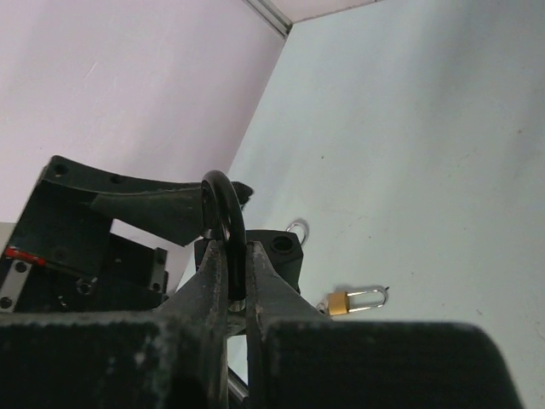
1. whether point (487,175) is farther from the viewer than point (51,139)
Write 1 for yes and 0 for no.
0
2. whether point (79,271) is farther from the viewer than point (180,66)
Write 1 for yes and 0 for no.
0
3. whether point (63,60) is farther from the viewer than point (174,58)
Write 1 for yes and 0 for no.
0
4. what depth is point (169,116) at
30.5 inches
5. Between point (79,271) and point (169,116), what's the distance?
25.0 inches
